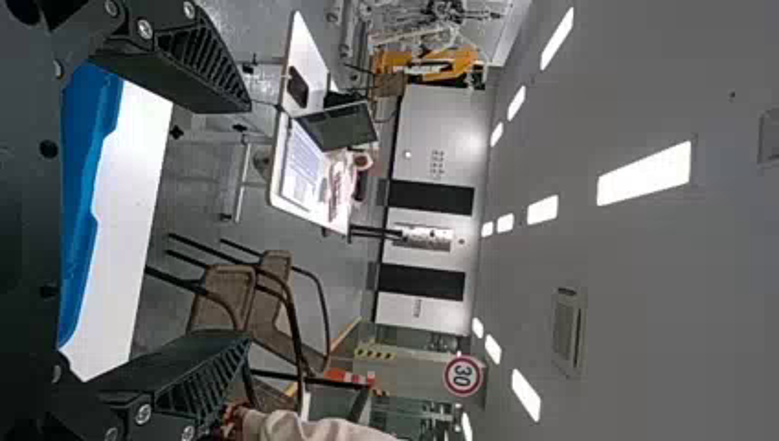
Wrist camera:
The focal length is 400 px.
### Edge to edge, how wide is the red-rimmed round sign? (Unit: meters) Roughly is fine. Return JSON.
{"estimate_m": 0.5}

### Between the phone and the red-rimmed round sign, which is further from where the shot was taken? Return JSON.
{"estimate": "red-rimmed round sign"}

